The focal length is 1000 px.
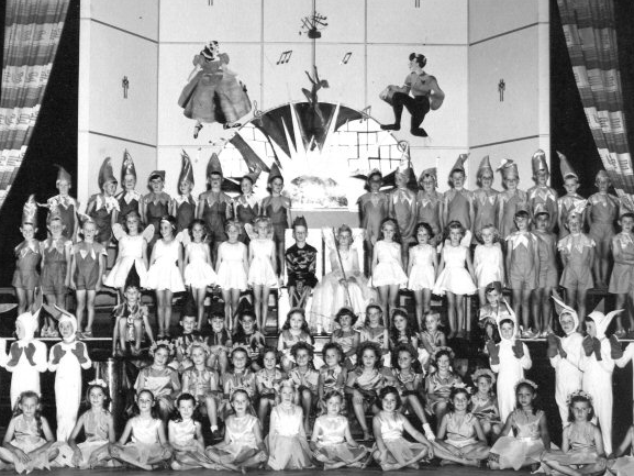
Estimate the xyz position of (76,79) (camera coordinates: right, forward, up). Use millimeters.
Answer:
(-2554, 10541, 1680)

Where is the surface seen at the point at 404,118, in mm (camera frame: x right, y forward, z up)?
(1014, 11553, 1383)

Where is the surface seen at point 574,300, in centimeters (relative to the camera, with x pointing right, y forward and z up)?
(214, 835, -52)

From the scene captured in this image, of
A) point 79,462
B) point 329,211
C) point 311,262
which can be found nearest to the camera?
point 79,462

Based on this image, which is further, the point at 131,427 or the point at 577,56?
the point at 577,56

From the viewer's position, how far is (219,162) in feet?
36.0

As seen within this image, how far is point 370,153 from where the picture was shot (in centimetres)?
1149

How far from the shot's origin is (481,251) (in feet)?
27.8

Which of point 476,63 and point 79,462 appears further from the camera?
point 476,63

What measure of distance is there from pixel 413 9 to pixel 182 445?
657cm

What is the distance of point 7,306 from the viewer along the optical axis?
8.33 meters

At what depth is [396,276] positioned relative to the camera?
8.42 metres

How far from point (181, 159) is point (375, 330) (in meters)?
4.06

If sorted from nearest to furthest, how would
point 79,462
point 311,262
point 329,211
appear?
point 79,462
point 311,262
point 329,211

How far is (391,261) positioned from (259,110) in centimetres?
369

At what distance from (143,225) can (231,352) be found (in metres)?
1.93

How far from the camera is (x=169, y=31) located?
11426mm

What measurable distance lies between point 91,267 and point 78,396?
130cm

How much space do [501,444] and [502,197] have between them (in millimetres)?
2744

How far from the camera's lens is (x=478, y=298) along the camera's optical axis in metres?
8.52

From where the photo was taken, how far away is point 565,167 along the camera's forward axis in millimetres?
9784

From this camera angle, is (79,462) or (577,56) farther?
(577,56)

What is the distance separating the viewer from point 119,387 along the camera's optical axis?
7486mm
